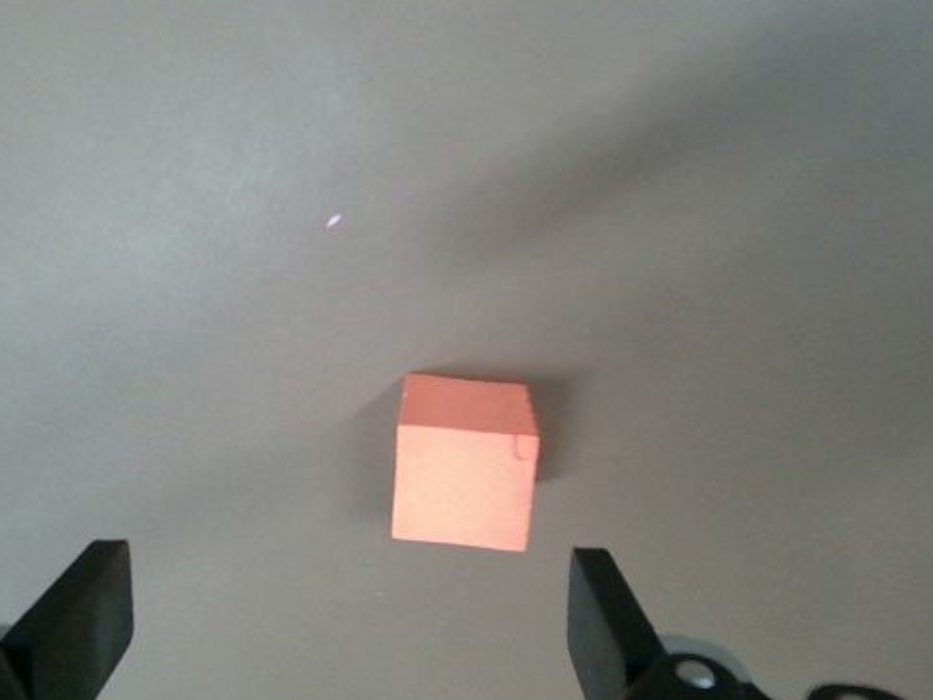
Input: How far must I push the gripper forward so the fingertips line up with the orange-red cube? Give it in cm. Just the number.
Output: 16.5
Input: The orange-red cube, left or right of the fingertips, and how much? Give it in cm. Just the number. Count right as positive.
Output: +4.0
